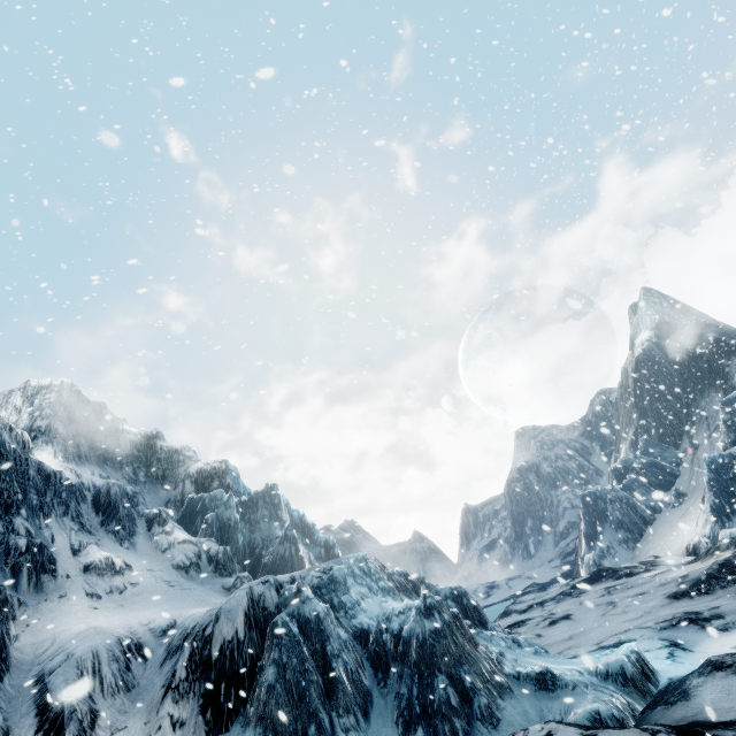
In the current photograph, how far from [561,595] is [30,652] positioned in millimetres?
28957

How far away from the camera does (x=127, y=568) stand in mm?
18516

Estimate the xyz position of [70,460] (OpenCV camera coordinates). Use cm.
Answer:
(-2256, 702, 2792)

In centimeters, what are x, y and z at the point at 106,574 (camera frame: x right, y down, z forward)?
(-1244, 982, 1750)

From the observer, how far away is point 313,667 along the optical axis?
903 centimetres

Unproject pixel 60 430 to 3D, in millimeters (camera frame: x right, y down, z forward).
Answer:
(-24216, 4934, 28969)

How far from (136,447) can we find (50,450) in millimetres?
7091

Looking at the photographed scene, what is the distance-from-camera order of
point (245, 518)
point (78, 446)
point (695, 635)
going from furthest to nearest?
point (78, 446) > point (245, 518) > point (695, 635)

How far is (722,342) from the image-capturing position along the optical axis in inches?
1750

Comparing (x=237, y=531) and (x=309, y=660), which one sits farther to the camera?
(x=237, y=531)

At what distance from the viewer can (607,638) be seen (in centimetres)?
1288

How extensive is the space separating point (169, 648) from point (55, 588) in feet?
29.1

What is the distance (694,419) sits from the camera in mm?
43625

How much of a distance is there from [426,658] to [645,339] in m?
64.7

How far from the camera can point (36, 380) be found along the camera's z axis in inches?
1325

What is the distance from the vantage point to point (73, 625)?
1307 cm

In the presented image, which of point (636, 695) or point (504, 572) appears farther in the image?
point (504, 572)

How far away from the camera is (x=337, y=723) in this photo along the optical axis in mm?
8180

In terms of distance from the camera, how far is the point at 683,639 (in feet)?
36.5

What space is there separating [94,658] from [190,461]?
27.2 m

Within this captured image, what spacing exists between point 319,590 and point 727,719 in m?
9.52

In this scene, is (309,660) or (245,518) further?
(245,518)

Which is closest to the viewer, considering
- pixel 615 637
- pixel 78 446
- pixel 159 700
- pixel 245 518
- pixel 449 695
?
pixel 449 695
